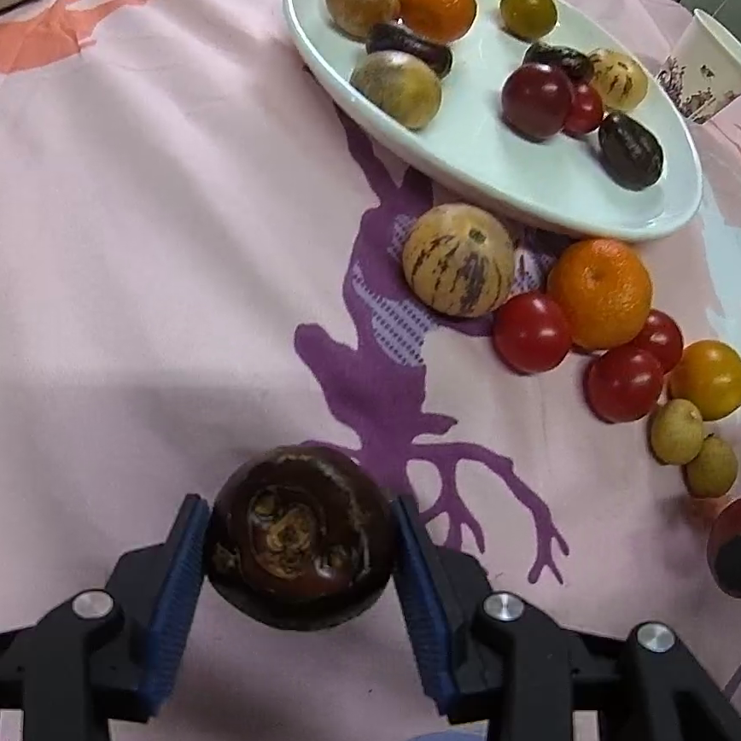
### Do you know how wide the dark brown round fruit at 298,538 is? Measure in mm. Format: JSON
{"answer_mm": 40}

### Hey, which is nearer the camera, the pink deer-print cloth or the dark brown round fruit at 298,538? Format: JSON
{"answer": "dark brown round fruit"}

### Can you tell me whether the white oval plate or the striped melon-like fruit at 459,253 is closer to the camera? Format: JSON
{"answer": "striped melon-like fruit"}

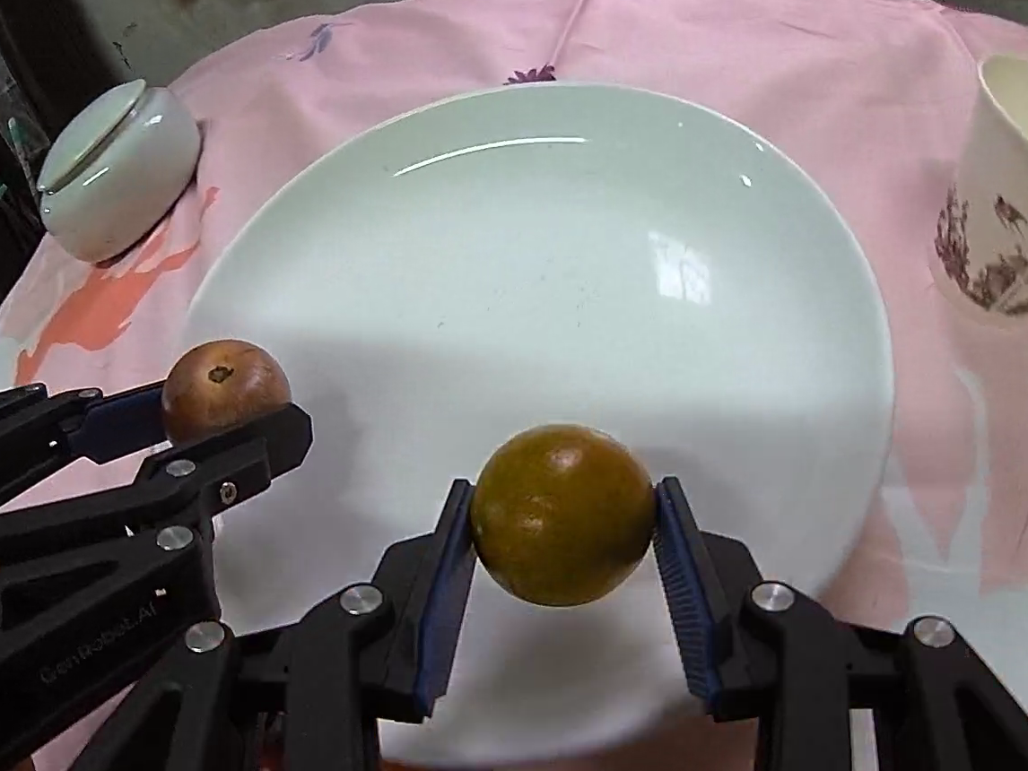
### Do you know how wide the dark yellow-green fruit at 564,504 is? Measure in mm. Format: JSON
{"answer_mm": 36}

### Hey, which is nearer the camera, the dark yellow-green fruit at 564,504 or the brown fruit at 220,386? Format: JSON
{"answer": "dark yellow-green fruit"}

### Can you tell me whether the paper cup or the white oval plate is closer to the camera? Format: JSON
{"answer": "paper cup"}

